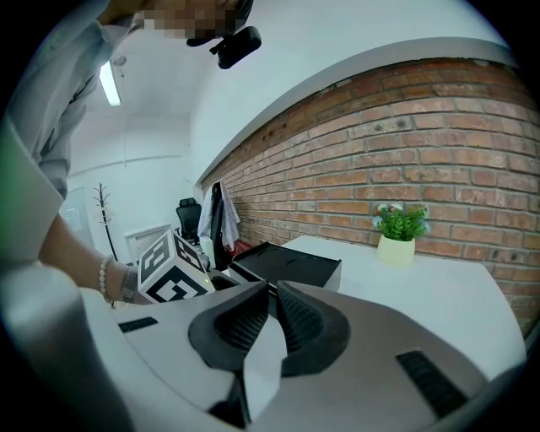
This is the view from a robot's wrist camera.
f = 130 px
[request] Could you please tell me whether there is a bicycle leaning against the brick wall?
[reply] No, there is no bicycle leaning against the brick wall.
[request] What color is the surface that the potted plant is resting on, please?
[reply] A white tabletop
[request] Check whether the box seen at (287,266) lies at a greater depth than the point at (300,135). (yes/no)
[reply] No
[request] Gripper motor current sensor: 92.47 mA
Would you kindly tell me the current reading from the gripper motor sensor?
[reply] The gripper motor current sensor reads 92.47 mA.
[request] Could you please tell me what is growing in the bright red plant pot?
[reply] The pot is actually pale yellow, and it holds a leafy green plant with some light-colored flowers.
